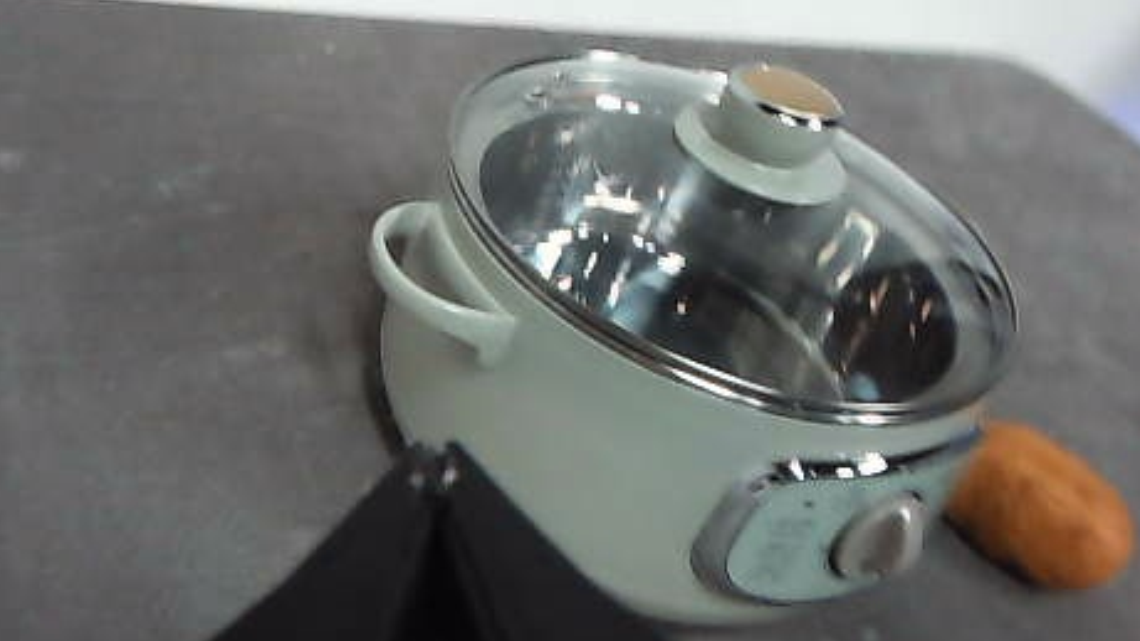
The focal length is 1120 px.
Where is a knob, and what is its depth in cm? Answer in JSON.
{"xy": [879, 543], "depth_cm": 39.5}
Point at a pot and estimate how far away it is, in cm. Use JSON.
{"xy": [698, 325], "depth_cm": 55.9}
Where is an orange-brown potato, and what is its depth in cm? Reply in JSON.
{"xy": [1034, 506], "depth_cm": 50.5}
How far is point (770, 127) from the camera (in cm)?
41.7
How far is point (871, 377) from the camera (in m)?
0.50
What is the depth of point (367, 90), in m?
0.75
